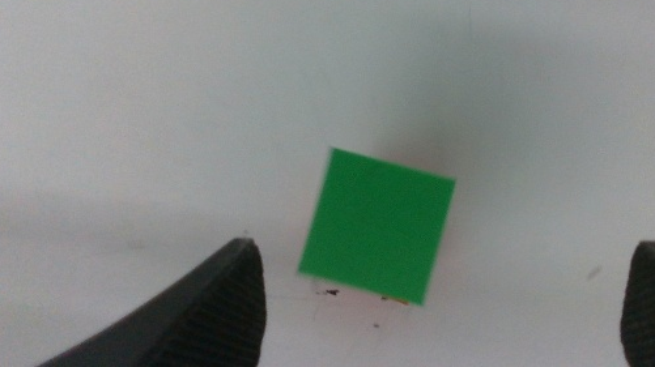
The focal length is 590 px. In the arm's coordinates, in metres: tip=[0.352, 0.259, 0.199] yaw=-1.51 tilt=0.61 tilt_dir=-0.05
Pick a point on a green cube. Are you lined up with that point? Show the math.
Green cube: pixel (379, 225)
Where the gripper would land if lowered vertically: (408, 291)
Gap right in the picture ≈ -0.010 m
Gap up in the picture ≈ 0.022 m
Picture right, in the arm's axes = (cos(yaw), sin(yaw)) = (cos(-1.51), sin(-1.51)) = (0.061, -0.998)
Picture up, in the arm's axes = (-sin(yaw), cos(yaw)) = (0.998, 0.061)
Move = gap right × picture right + gap up × picture up = -0.010 × (0.061, -0.998) + 0.022 × (0.998, 0.061) = (0.021, 0.011) m
Goal = tip + move = (0.352, 0.259) + (0.021, 0.011) = (0.373, 0.270) m
Distance to move = √(0.021² + 0.011²) = 0.024 m
Lined up (within 0.02 m)? 0.024 ≥ 0.02, so no
